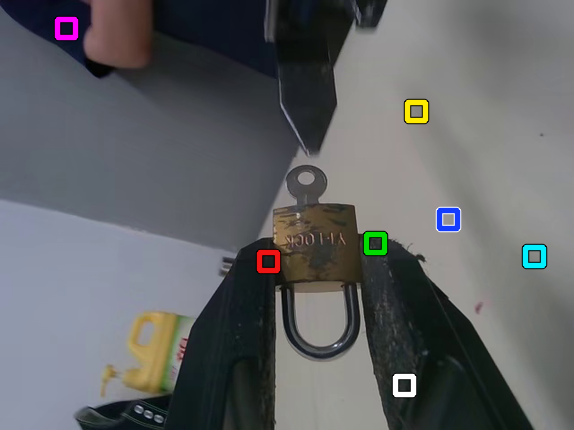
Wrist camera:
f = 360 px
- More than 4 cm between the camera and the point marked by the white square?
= Yes.
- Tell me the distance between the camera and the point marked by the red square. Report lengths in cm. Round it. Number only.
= 8
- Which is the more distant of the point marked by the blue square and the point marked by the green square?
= point marked by the blue square
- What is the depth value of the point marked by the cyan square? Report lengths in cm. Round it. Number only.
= 16
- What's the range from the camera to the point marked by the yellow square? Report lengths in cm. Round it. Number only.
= 28
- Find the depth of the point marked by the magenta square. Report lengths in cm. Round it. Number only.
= 55
